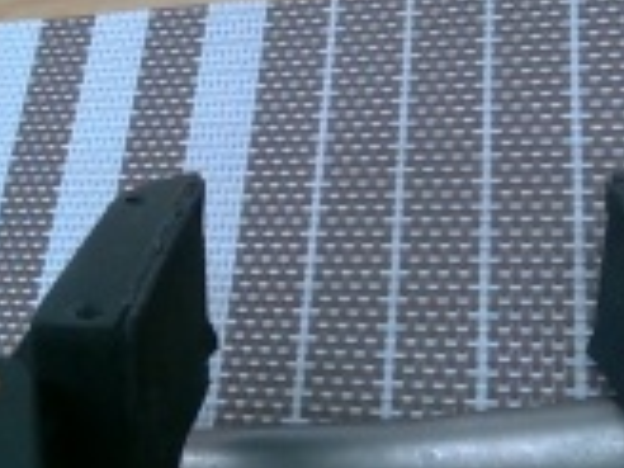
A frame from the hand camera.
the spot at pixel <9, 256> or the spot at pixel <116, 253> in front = the spot at pixel <116, 253>
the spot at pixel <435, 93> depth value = 0.126 m
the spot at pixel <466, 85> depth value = 0.124 m
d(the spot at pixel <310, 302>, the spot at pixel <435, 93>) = 0.037 m
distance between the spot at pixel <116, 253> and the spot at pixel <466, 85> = 0.065 m
